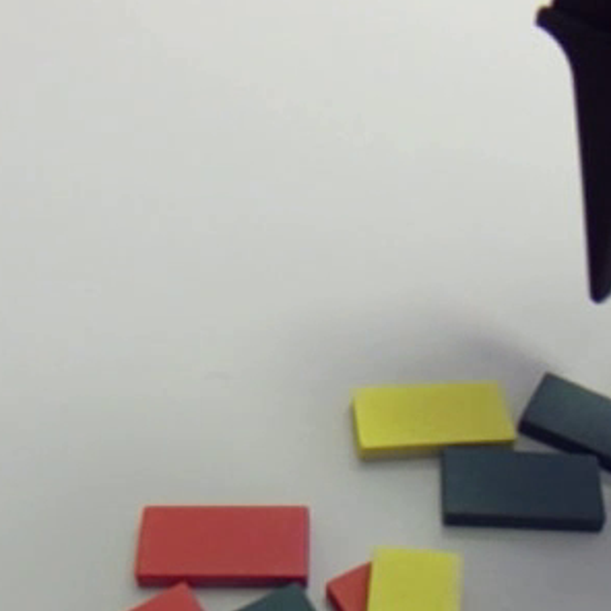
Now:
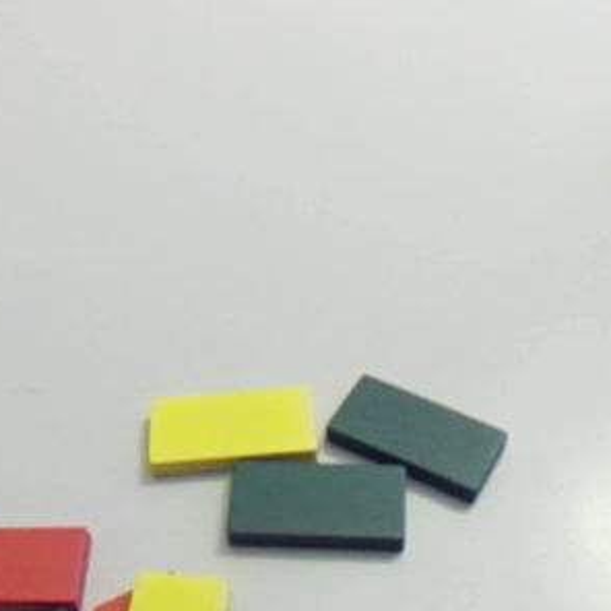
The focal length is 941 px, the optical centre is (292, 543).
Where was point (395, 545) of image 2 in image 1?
[595, 526]
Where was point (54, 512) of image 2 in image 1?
[269, 493]
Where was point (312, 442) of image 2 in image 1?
[510, 432]
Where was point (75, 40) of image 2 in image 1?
[197, 43]
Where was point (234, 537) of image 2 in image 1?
[449, 517]
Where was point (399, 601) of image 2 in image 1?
[602, 576]
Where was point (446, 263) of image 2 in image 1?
hidden
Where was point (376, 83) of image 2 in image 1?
[502, 102]
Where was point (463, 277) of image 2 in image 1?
out of view
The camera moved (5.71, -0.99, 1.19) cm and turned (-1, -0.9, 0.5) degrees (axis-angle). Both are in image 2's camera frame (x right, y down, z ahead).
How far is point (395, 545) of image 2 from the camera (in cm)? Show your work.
In image 1: (595, 526)
Lens distortion: too large to triangulate
Depth by eye ≈ 22.0 cm
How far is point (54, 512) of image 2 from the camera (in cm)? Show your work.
In image 1: (269, 493)
Lens distortion: small
Without the rotation = (269, 493) rotated by (1, 0.9, -0.5) degrees = (283, 477)
Disparity in x = 283 - 54 = 229 px
Pixels from centre = 283 - 292 = -9 px
Depth = (focal length × move right - pixels from centre × move ahead) / disparity = (941 × 5.71 - (-9) × 1.19) / 229 = (5373.11 - (-10.71)) / 229 = 5383.82 / 229 = 23.5 cm
